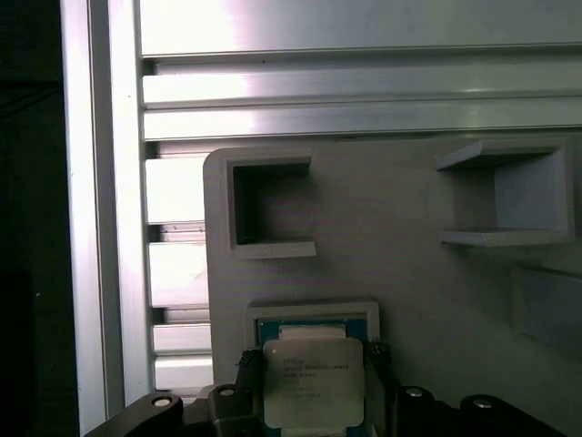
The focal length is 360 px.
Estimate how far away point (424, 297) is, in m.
0.167
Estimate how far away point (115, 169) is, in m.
0.173
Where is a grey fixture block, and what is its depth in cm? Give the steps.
Pixel: (530, 168)
Edge pixels: (502, 139), (507, 245)
Apparent size = sqrt((507 - 502)^2 + (245 - 139)^2) = 106 px
Physical size ≈ 3.8 cm
Depth = focal length * physical size / apparent size = 360 * 3.8 / 106 = 12.9 cm
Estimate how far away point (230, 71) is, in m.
0.175
